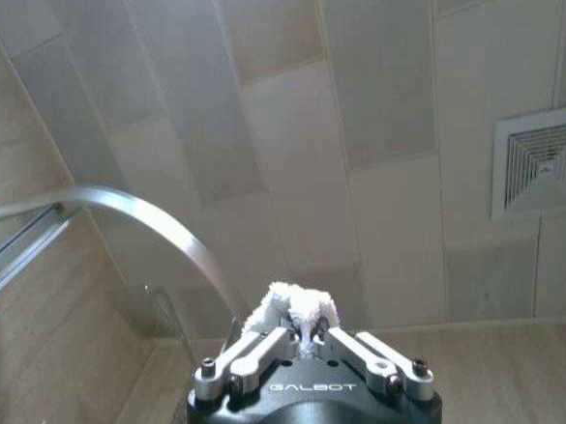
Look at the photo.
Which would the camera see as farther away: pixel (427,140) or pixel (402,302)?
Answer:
Pixel (402,302).
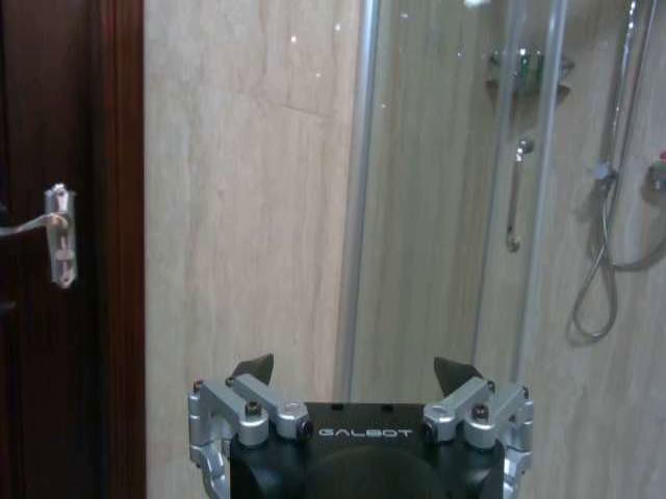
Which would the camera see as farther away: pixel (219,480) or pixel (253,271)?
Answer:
Pixel (253,271).
